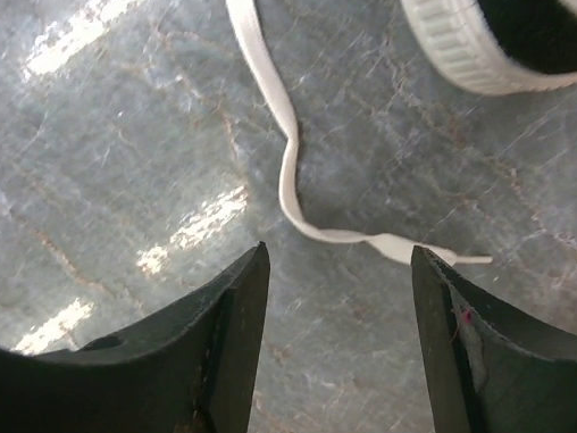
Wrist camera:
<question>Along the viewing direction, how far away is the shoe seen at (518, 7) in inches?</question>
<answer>about 3.8 in</answer>
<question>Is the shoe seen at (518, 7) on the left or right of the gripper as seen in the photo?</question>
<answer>right</answer>
